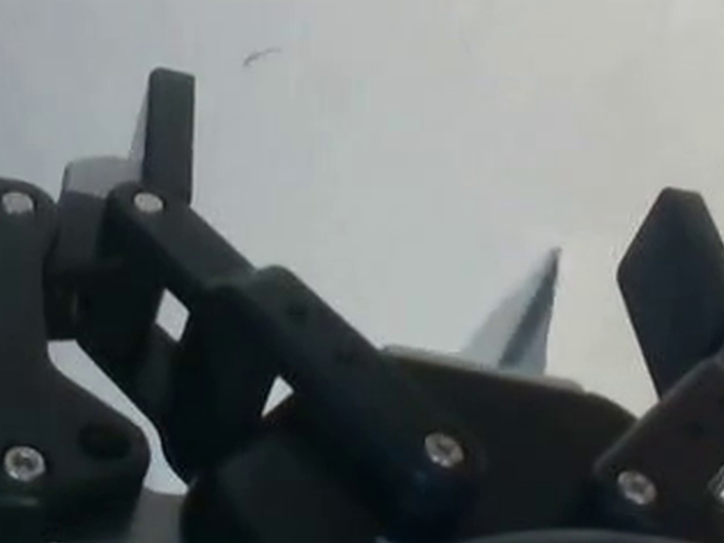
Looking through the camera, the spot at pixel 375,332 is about 0.628 metres away.
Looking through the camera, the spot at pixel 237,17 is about 0.539 metres away.
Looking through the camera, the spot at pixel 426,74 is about 0.554 metres away.
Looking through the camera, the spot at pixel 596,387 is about 0.646 metres away.
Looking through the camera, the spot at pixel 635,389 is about 0.647 metres away.
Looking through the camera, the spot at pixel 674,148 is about 0.576 metres away.
